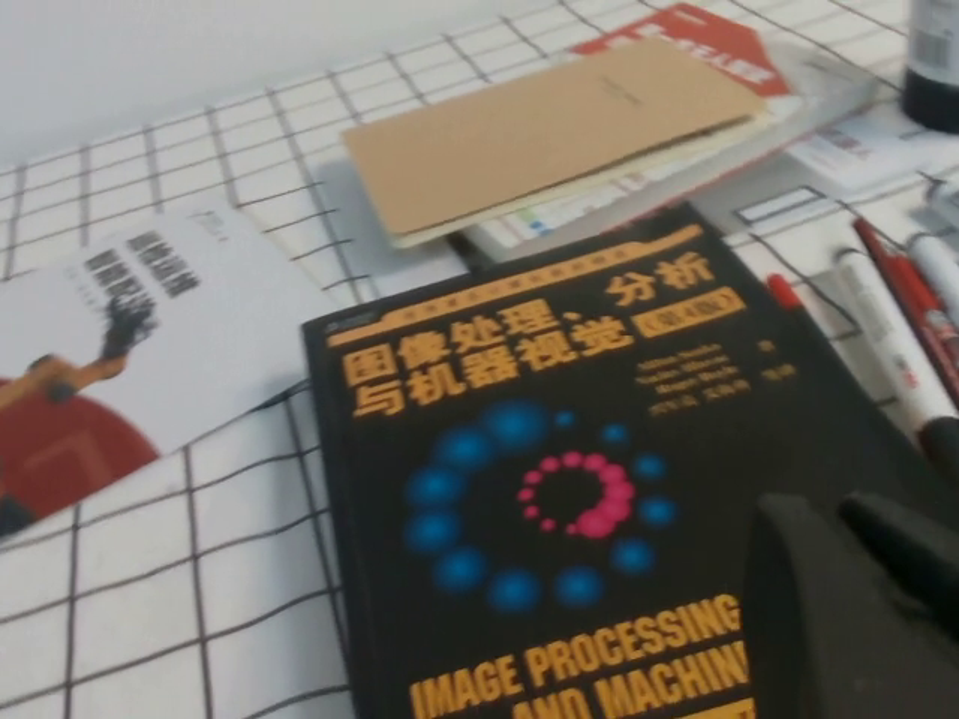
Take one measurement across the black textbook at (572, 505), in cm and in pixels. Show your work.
Actual size ≈ 18.3 cm
Opposite edges: (343, 577), (876, 410)
Size in pixels = sqrt((876 - 343)^2 + (577 - 410)^2) = 559 px
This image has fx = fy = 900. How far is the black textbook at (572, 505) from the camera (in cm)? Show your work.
Depth = focal length * actual size / size in pixels = 900 * 18.3 / 559 = 29.5 cm
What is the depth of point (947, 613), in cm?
8.4
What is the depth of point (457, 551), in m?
0.29
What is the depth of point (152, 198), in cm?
57.3
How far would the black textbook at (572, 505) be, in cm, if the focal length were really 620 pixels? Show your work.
Depth = focal length * actual size / size in pixels = 620 * 18.3 / 559 = 20.3 cm
